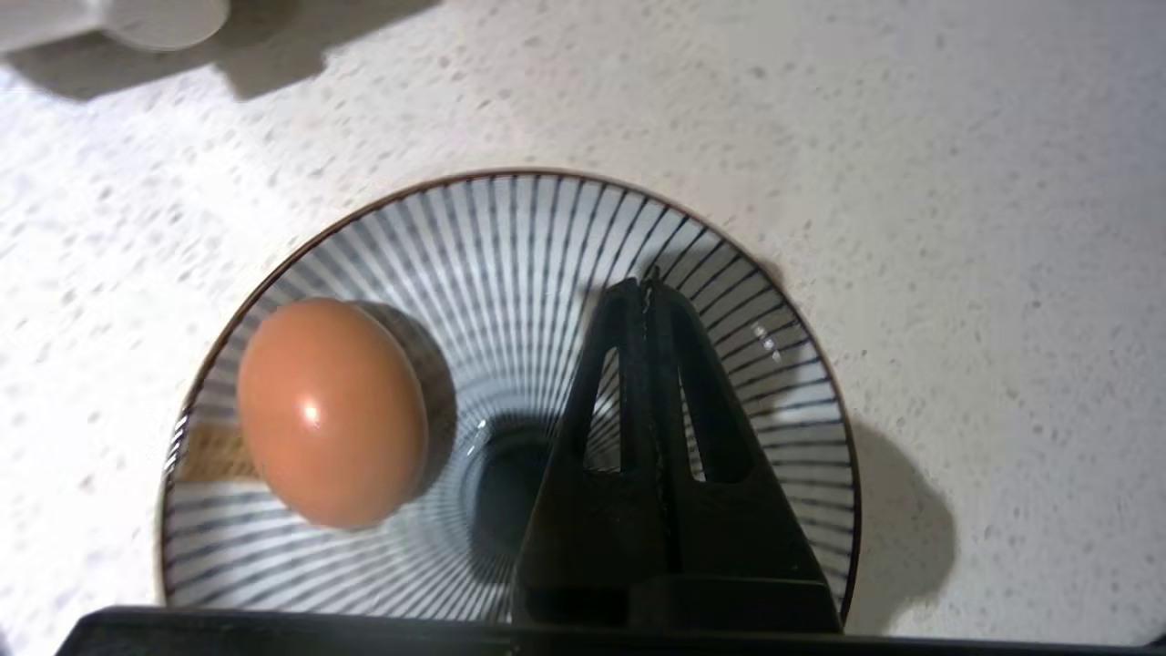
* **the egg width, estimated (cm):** 4
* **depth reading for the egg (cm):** 13
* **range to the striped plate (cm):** 18
